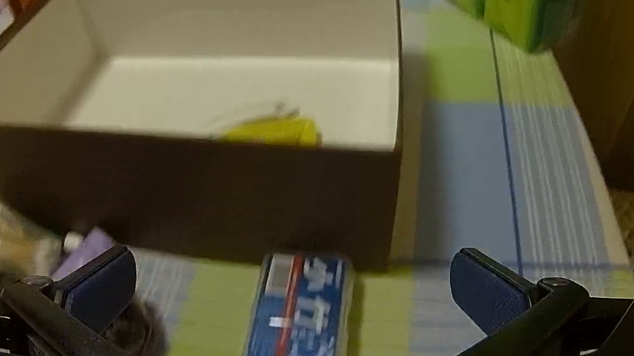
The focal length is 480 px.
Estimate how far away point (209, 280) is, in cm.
31.0
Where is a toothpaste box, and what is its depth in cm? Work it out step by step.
Position in the image: (300, 316)
Edges: (250, 315), (347, 323)
Span in the image = √((347 - 250)² + (323 - 315)²) = 97 px
Physical span ≈ 5.4 cm
Distance from the camera = focal length · physical span / span in the image = 480 · 5.4 / 97 = 26.7 cm
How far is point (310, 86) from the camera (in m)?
0.453
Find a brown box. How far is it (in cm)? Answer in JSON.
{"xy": [192, 187], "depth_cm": 26.8}
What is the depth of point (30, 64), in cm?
40.3
